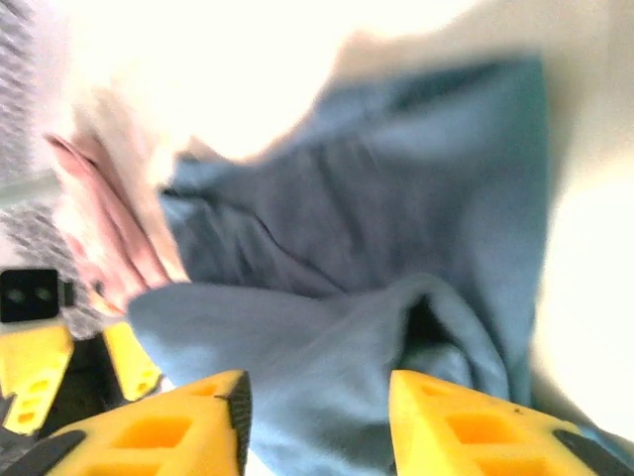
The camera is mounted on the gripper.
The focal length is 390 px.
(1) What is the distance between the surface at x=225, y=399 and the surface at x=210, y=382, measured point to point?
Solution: ~1.0 centimeters
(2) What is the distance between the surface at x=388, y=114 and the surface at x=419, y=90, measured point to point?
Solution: ~1.5 centimeters
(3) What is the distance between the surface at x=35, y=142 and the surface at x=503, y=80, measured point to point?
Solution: ~60.9 centimeters
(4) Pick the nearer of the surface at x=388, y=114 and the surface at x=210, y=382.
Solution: the surface at x=210, y=382
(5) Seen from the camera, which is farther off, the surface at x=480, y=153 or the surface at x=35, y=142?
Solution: the surface at x=35, y=142
